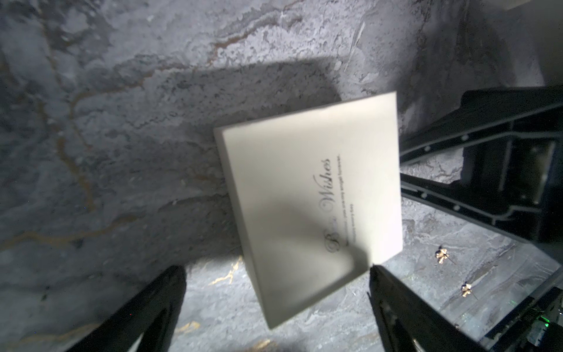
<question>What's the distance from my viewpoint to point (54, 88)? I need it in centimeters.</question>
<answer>7.2 cm</answer>
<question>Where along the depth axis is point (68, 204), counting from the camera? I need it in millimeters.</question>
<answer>79 mm</answer>
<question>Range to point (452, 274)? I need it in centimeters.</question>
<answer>20.2 cm</answer>
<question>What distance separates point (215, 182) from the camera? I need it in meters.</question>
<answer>0.099 m</answer>
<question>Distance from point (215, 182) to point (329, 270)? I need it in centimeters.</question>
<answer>6.6 cm</answer>
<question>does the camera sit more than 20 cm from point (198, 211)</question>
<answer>no</answer>
